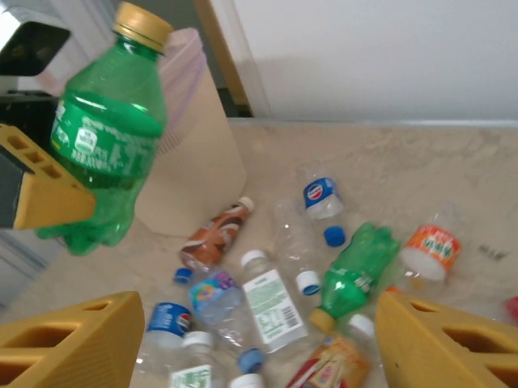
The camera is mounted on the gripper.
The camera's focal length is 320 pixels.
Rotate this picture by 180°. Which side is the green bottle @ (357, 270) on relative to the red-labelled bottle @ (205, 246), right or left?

Left

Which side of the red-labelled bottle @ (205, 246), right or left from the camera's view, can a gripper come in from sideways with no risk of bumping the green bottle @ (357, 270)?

Left

